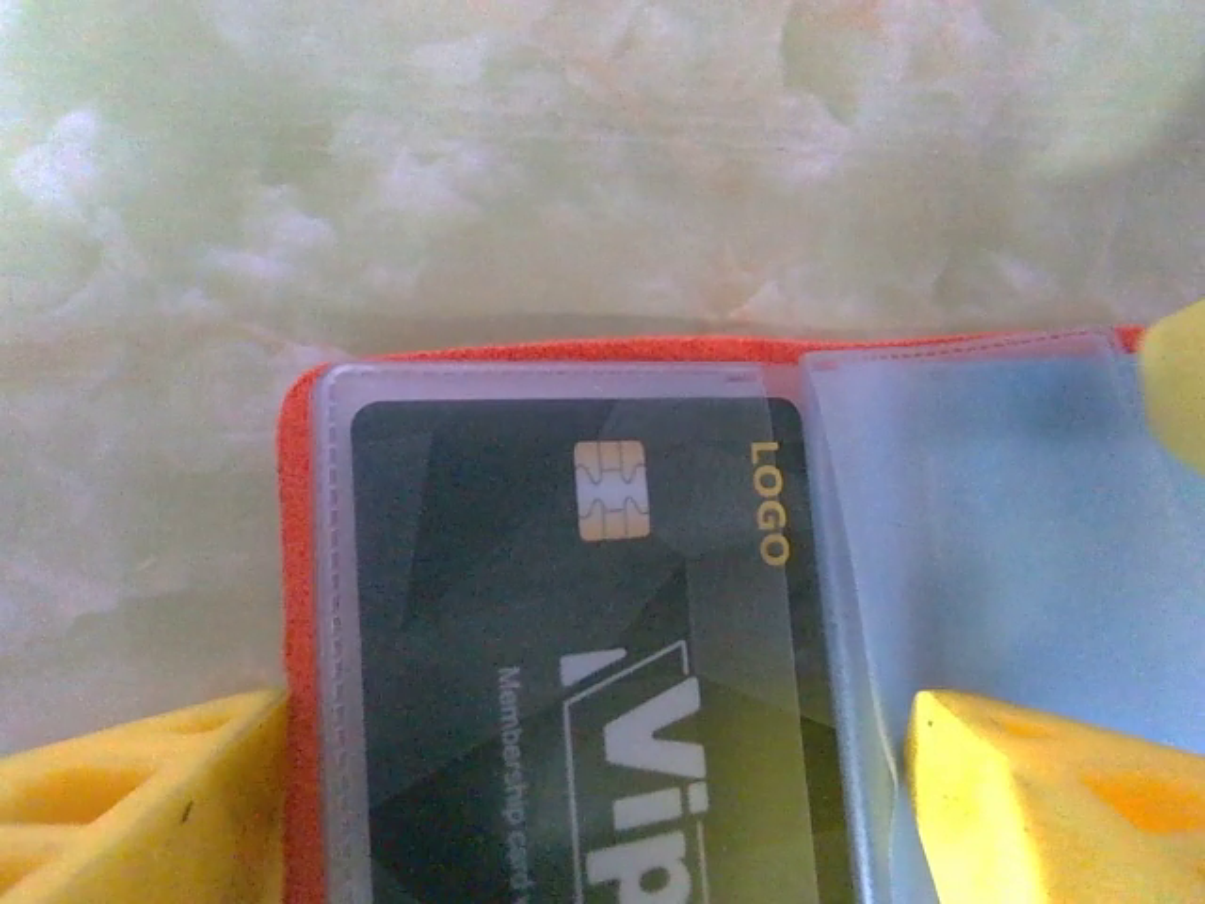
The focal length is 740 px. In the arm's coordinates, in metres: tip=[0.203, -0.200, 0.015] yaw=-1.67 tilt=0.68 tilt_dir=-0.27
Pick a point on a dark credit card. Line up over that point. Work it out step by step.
Dark credit card: pixel (565, 641)
Going straight down, the gripper lands at: (611, 682)
Gap right in the image: about -0.007 m
Gap up in the image: about 0.007 m
Image right, in the arm's axes = (cos(yaw), sin(yaw)) = (cos(-1.67), sin(-1.67)) = (-0.099, -0.995)
Image up, in the arm's axes = (-sin(yaw), cos(yaw)) = (0.995, -0.099)
Move = gap right * image right + gap up * image up = -0.007 * (-0.099, -0.995) + 0.007 * (0.995, -0.099) = (0.008, 0.006) m
Goal = tip + move = (0.203, -0.200) + (0.008, 0.006) = (0.211, -0.194) m
Distance to move = sqrt(0.008^2 + 0.006^2) = 0.010 m
Lined up to begin with (within 0.02 m)? 0.010 < 0.02, so yes
